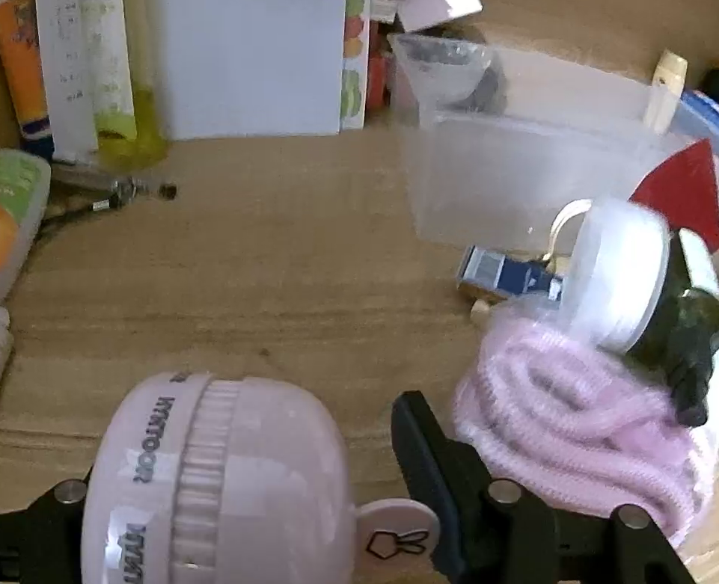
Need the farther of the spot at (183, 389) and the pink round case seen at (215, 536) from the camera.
The spot at (183, 389).
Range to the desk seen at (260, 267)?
8.1 inches.
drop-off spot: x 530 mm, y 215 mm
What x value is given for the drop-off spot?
The x value for the drop-off spot is 530 mm.
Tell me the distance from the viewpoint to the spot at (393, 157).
11.7 inches.
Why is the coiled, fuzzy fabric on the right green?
It's pink, not green.
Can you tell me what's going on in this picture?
A black gripper is around a pale pink rounded object with a ribbed band, above a brown surface with a pink fuzzy cloth, a clear plastic bin and various small items around it.
